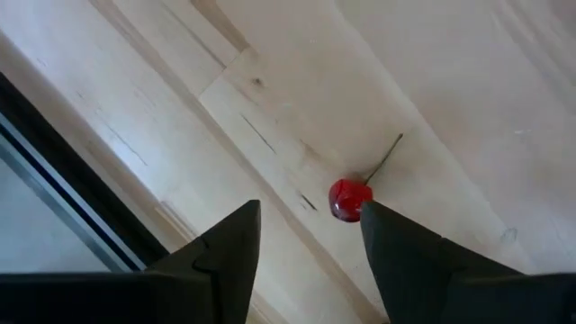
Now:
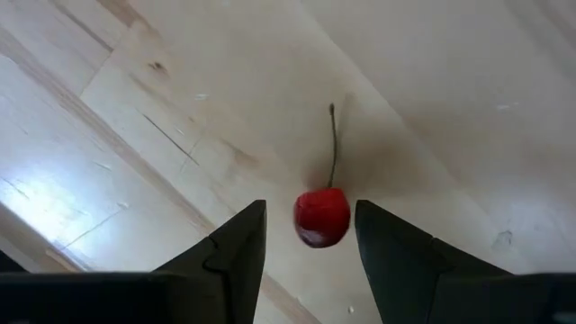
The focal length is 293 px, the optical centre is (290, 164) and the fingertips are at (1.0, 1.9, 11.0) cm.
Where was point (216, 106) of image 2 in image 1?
[296, 114]
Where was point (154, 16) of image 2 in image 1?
[258, 43]
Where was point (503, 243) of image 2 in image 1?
[509, 237]
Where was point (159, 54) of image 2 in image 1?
[260, 73]
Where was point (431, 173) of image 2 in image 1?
[457, 180]
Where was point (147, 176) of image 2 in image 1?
[237, 159]
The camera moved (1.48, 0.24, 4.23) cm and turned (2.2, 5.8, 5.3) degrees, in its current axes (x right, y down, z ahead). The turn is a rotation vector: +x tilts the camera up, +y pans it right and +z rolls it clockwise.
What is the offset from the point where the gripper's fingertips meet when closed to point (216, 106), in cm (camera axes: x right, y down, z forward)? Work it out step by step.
Match in image 1: (296, 114)
Lens distortion: small
Corrected for the turn = (296, 114) rotated by (-2.2, -5.8, -5.3) degrees = (262, 126)
Disparity in x = 262 − 216 = 46 px
Pixels from centre = 262 − 290 = -28 px
Depth = (focal length × move right − pixels from centre × move ahead) / disparity = (293 × 1.48 − (-28) × 4.23) / 46 = (433.64 − (-118.44)) / 46 = 552.08 / 46 = 12.0 cm
Right of the camera = (x − centre x) × depth / focal length = (216 − 290) × 12.0 / 293 = -3.0 cm
Down from the camera = (y − centre y) × depth / focal length = (106 − 164) × 12.0 / 293 = -2.4 cm
Offset = (right, down, depth) − fingertips = (-3.0, -2.4, 12.0) − (1.0, 1.9, 11.0) = (-4.0, -4.3, 1.0) cm
If I closed now, would that point be between the fingertips? no
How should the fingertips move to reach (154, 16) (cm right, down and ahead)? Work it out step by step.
Match in image 1: (258, 43)
Lens distortion: small
Corrected for the turn = (258, 43) rotated by (-2.2, -5.8, -5.3) degrees = (218, 59)
Disparity in x = 218 − 154 = 64 px
Pixels from centre = 218 − 290 = -72 px
Depth = (focal length × move right − pixels from centre × move ahead) / disparity = (293 × 1.48 − (-72) × 4.23) / 64 = (433.64 − (-304.56)) / 64 = 738.2 / 64 = 11.5 cm
Right of the camera = (x − centre x) × depth / focal length = (154 − 290) × 11.5 / 293 = -5.3 cm
Down from the camera = (y − centre y) × depth / focal length = (16 − 164) × 11.5 / 293 = -5.8 cm
Offset = (right, down, depth) − fingertips = (-5.3, -5.8, 11.5) − (1.0, 1.9, 11.0) = (-6.3, -7.7, 0.5) cm
If I closed now, would that point be between the fingertips? no
